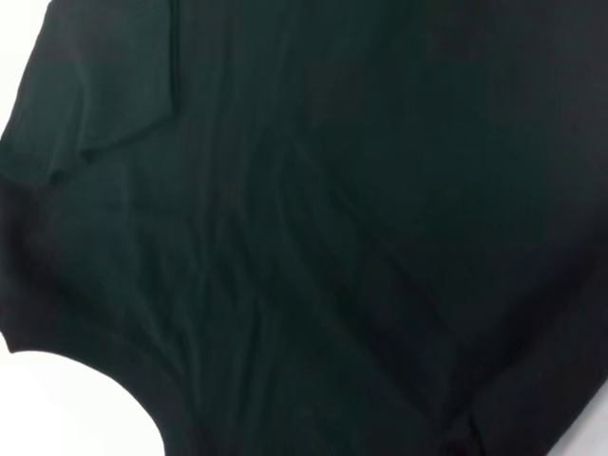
- Estimate depth: pixel x=131, y=425. Use centimetres.
- 30.6 centimetres
- How far away does pixel x=483, y=129 sit from the point where this was shot, in centimetres?
- 21.9 centimetres
- Which is nearer in depth, pixel x=154, y=226 or pixel x=556, y=344?
- pixel x=556, y=344
- Relative to the camera, is pixel x=216, y=95 nearer than pixel x=451, y=418? Answer yes or no.
- no
- Depth reading at pixel x=458, y=413, in centimetres?
- 20.5 centimetres
